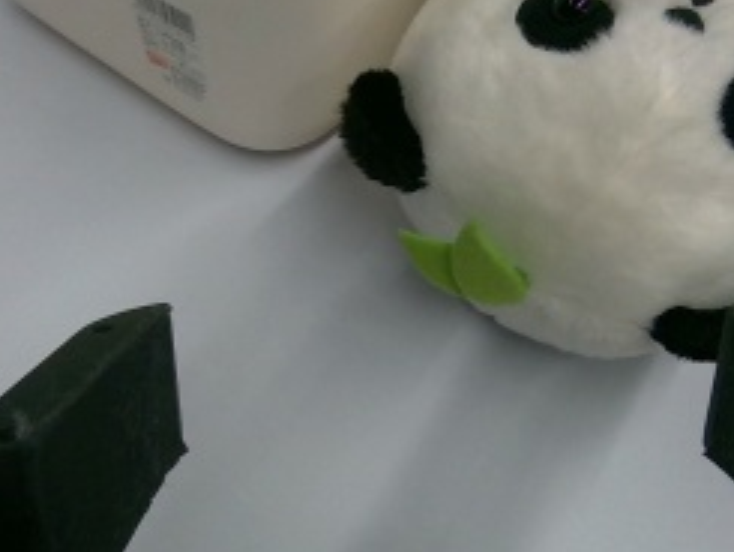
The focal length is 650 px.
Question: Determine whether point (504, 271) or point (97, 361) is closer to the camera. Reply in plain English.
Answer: Looks like point (97, 361).

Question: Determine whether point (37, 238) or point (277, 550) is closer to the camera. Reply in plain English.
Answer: Looks like point (277, 550).

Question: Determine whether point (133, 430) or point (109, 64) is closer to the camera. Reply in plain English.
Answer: Looks like point (133, 430).

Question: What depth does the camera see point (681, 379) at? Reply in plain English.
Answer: The camera is 0.222 meters from point (681, 379).

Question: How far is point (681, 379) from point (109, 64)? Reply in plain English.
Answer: Estimated: 0.236 meters.

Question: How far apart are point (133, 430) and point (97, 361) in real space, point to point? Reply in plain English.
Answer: Estimated: 0.012 meters.

